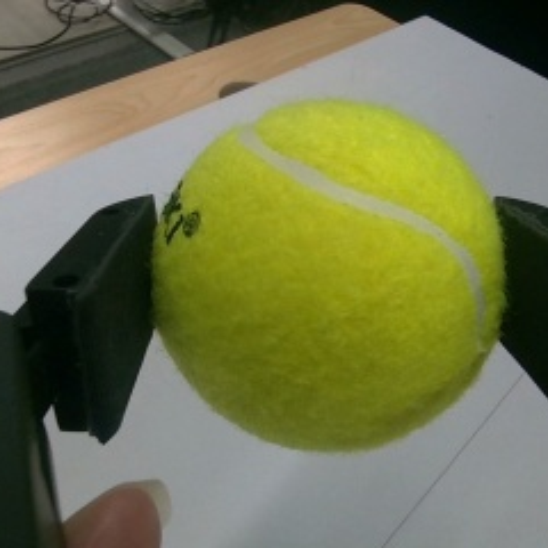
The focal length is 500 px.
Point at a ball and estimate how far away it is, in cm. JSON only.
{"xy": [325, 275], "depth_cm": 8.0}
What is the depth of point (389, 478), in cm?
22.8
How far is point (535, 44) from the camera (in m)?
0.88
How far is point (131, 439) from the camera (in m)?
0.22
